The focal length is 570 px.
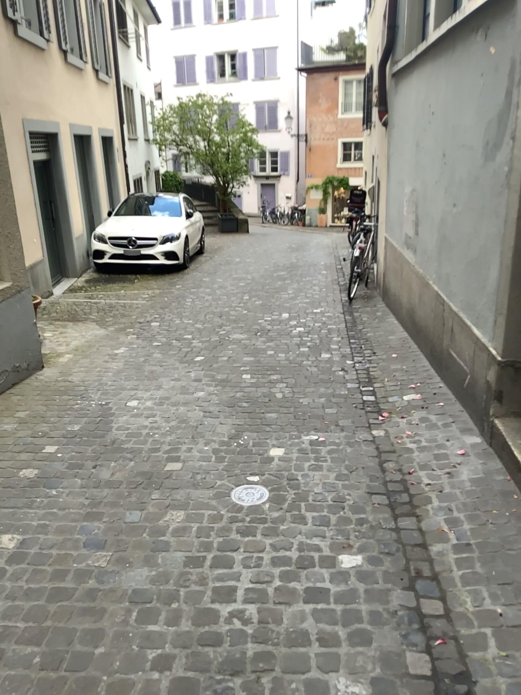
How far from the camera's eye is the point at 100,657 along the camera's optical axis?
1892 millimetres

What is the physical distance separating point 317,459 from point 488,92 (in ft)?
7.28

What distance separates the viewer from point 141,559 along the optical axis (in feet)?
7.85

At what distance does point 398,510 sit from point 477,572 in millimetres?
522

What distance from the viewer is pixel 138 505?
9.20ft

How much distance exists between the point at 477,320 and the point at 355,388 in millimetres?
1168

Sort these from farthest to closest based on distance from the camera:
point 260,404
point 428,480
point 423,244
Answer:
point 423,244 > point 260,404 > point 428,480

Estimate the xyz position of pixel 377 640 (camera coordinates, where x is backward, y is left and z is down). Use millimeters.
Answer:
(-1940, -399, 1019)

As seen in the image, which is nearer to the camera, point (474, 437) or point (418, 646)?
point (418, 646)

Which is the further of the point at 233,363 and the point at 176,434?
the point at 233,363

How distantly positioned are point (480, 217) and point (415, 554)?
1917 mm

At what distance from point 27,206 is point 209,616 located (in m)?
3.77

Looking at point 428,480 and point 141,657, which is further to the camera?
point 428,480

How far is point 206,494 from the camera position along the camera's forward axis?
2.90 meters

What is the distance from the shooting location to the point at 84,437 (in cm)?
358

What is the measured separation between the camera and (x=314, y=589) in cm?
219

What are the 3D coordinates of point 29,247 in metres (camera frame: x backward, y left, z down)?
(-4.74, 1.90, -0.77)

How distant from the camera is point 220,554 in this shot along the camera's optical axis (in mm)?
2418

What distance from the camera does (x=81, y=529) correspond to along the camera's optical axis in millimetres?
2602

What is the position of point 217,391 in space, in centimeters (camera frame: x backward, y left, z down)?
(-428, 32, 38)

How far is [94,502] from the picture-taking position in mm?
2832

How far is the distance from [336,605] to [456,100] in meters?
3.19

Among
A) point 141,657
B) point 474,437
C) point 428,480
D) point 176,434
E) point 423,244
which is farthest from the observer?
point 423,244
